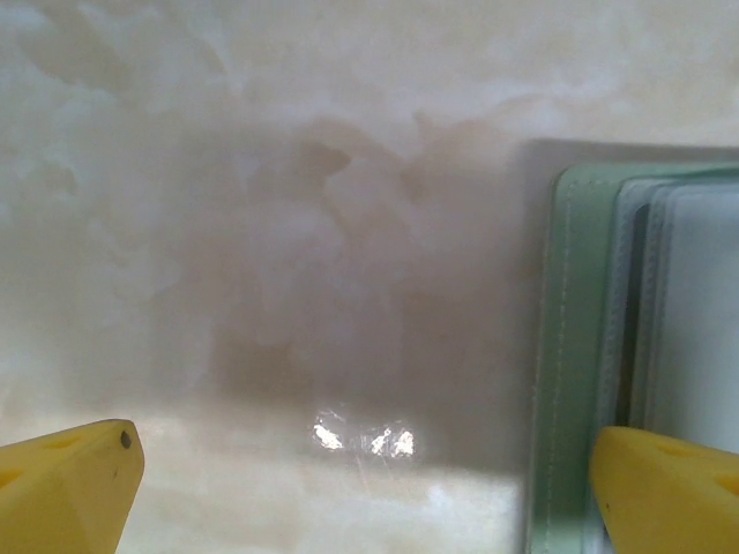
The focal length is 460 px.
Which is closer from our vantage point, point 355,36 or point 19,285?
point 355,36

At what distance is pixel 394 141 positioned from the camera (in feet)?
0.328

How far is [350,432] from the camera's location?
112 millimetres

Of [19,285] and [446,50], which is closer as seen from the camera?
[446,50]

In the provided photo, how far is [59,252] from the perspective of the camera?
116 mm

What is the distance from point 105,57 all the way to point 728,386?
0.513 ft

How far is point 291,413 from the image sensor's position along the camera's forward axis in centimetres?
11.3

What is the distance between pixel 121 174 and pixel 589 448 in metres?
0.127

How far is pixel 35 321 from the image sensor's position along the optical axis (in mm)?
120

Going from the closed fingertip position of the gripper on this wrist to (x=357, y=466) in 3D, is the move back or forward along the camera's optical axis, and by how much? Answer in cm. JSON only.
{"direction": "forward", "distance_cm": 1.9}

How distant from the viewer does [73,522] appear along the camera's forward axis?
0.243 feet

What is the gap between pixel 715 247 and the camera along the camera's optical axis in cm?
8.9

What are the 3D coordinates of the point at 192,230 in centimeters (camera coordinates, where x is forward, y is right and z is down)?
(11.0, -4.1, -1.2)

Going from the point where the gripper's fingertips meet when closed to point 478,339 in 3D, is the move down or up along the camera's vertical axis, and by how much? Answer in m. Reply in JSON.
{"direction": "up", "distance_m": 0.021}

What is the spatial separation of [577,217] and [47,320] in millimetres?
133

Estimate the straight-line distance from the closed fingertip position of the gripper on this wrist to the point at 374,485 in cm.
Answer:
2.6

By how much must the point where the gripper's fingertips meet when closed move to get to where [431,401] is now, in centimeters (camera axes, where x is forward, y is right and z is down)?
(1.4, 1.6, -0.6)

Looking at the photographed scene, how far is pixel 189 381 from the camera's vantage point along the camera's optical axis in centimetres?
11.6

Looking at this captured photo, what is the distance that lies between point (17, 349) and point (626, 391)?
153 mm

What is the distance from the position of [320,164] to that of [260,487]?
0.084m

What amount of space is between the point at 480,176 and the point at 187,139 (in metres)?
0.068

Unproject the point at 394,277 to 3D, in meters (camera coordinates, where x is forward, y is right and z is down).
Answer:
(0.105, 0.007, -0.001)

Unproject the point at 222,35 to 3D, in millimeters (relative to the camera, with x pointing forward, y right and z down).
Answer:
(102, -32, -56)

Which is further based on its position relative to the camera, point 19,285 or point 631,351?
point 19,285

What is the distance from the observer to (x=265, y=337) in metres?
0.111
